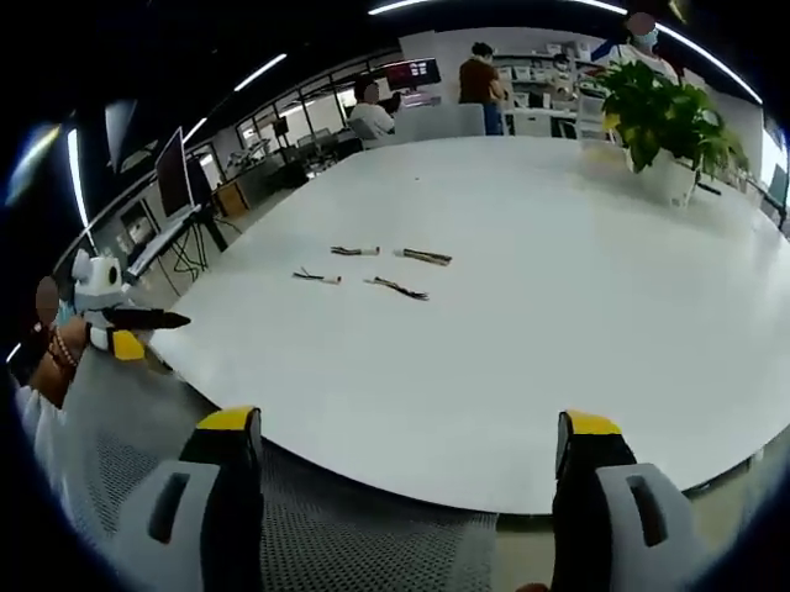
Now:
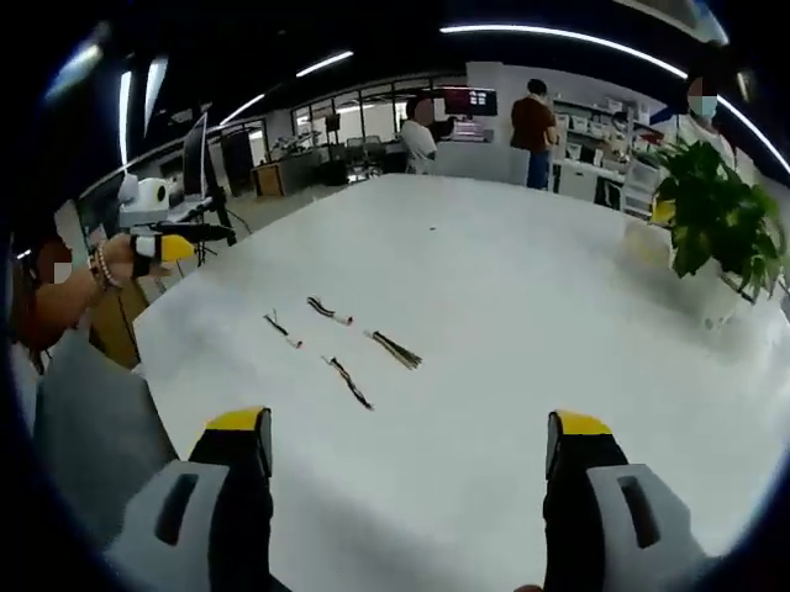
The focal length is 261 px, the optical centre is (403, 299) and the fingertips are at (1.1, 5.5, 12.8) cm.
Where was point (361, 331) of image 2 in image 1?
[390, 253]
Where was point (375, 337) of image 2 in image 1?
[405, 253]
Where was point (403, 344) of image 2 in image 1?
[431, 252]
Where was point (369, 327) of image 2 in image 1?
[397, 247]
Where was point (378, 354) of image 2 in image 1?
[414, 264]
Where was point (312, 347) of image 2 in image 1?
[352, 277]
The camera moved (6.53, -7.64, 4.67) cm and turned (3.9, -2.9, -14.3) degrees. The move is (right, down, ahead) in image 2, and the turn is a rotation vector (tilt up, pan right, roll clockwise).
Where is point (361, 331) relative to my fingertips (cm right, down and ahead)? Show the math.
Match in image 1: (390, 253)
Lens distortion: small
Corrected for the turn = (390, 253) rotated by (-3.9, 2.9, 14.3) degrees = (413, 271)
Parallax in y = 271 - 331 = -60 px
Pixels from centre = 271 - 299 = -28 px
Depth = (focal length * move down - pixels from centre * move ahead) / parallax = (261 * (-7.64) - (-28) * 4.67) / (-60) = (-1994.04 - (-130.76)) / (-60) = -1863.28 / (-60) = 31.1 cm
Right of the camera = (x - centre x) * depth / focal length = (361 - 403) * 31.1 / 261 = -5.0 cm
Down from the camera = (y - centre y) * depth / focal length = (331 - 299) * 31.1 / 261 = 3.8 cm
From the fingertips = (right, down, depth) - fingertips = (-5.0, 3.8, 31.1) - (1.1, 5.5, 12.8) = (-6.1, -1.7, 18.3) cm
Between the fingers? no
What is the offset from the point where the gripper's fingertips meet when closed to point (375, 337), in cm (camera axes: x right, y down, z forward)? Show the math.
Match in image 1: (405, 253)
Lens distortion: small
Corrected for the turn = (405, 253) rotated by (-3.9, 2.9, 14.3) degrees = (427, 274)
Parallax in y = 274 - 337 = -63 px
Pixels from centre = 274 - 299 = -25 px
Depth = (focal length * move down - pixels from centre * move ahead) / parallax = (261 * (-7.64) - (-25) * 4.67) / (-63) = (-1994.04 - (-116.75)) / (-63) = -1877.29 / (-63) = 29.8 cm
Right of the camera = (x - centre x) * depth / focal length = (375 - 403) * 29.8 / 261 = -3.2 cm
Down from the camera = (y - centre y) * depth / focal length = (337 - 299) * 29.8 / 261 = 4.3 cm
From the fingertips = (right, down, depth) - fingertips = (-3.2, 4.3, 29.8) - (1.1, 5.5, 12.8) = (-4.3, -1.2, 17.0) cm
Between the fingers? no
